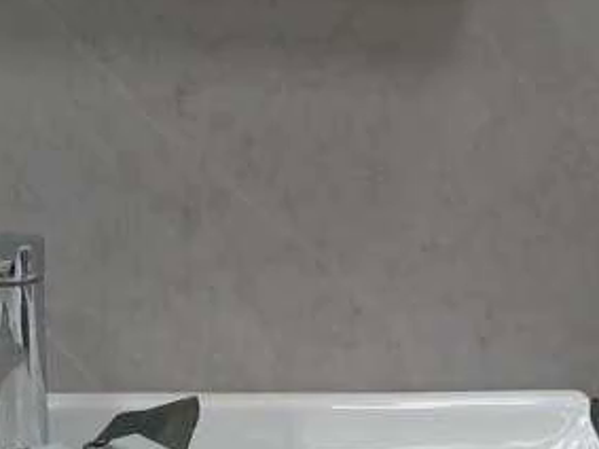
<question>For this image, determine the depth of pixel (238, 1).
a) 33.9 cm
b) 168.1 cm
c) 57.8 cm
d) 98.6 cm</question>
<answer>c)</answer>
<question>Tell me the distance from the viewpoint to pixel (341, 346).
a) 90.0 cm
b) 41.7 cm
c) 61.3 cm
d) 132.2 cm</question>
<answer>c)</answer>
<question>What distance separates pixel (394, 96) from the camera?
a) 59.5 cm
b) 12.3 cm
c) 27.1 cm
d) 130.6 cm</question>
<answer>a)</answer>
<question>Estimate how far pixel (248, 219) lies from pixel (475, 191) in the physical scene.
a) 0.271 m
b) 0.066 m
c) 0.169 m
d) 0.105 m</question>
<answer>c)</answer>
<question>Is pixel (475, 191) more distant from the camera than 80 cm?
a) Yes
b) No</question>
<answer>b)</answer>
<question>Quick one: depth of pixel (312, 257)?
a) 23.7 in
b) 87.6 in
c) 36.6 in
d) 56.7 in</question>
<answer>a)</answer>
